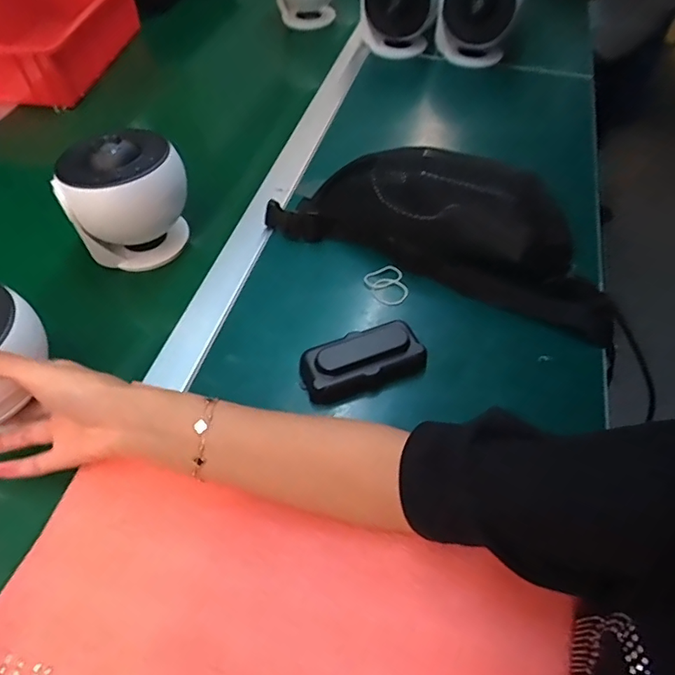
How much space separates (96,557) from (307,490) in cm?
15.3

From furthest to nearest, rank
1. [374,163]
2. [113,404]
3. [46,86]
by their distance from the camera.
[46,86] > [374,163] > [113,404]

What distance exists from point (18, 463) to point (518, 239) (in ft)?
1.47

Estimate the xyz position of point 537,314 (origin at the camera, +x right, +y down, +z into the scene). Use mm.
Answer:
(187, -21, 475)

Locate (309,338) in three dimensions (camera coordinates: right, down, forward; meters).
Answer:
(-0.026, 0.001, 0.476)

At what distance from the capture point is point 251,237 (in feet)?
1.79

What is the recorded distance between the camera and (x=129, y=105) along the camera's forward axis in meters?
0.89

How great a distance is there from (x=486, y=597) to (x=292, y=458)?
0.15m

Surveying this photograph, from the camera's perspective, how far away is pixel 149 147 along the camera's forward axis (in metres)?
0.48

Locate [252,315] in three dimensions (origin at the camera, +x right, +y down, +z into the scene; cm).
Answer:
(-8.0, -2.1, 47.7)

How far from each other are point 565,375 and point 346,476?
0.23 m

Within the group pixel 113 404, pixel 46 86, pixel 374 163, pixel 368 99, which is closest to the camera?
pixel 113 404

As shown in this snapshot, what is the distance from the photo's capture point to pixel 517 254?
0.47 m

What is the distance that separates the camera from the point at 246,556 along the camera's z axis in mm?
346

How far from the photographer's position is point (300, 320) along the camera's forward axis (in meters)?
0.49

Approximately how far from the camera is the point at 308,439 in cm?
33.6

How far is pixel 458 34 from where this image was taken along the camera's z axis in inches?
31.74

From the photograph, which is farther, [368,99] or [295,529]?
[368,99]

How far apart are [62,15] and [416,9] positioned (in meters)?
0.59

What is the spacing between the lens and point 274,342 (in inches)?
18.58

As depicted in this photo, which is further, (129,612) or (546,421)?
(546,421)

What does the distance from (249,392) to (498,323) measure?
23.9 centimetres
